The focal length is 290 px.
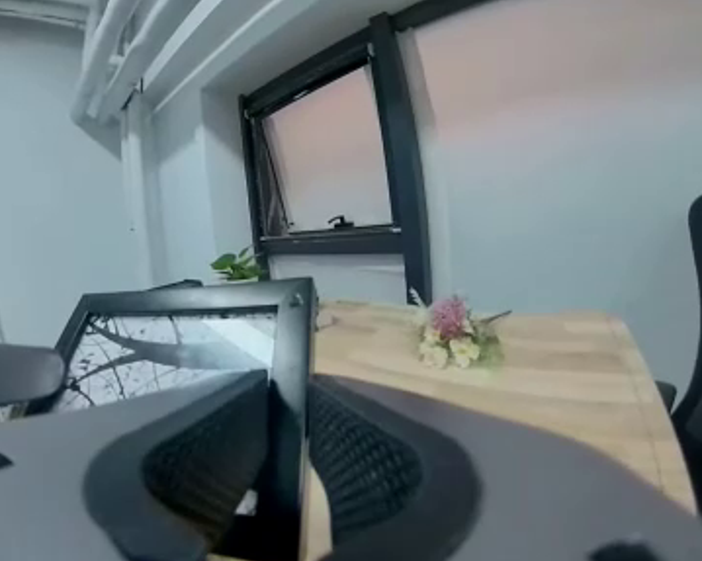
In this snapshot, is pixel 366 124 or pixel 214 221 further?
pixel 214 221

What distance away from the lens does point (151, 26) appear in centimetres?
80.8

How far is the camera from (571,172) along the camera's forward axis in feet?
2.691

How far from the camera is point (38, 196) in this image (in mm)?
1211

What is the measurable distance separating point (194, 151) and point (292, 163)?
1.768 feet

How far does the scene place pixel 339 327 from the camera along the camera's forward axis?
2.403 feet

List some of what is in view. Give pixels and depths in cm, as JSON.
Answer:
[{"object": "table", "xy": [544, 360], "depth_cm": 46.2}]

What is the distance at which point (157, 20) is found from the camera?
78.1 cm

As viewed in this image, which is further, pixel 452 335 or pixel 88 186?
pixel 88 186

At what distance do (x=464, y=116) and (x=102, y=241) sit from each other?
225.7cm

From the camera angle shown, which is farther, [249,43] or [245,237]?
[245,237]

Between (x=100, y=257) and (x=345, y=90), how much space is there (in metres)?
1.909

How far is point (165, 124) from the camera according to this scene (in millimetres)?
1466

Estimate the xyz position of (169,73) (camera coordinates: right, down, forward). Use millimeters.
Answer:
(-1010, -1173, 1223)

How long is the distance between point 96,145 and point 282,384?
2.416 metres

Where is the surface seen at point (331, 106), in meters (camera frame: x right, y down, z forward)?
(-0.071, -0.811, 1.236)

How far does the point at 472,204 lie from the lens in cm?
102.8

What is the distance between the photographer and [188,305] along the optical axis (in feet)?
0.416
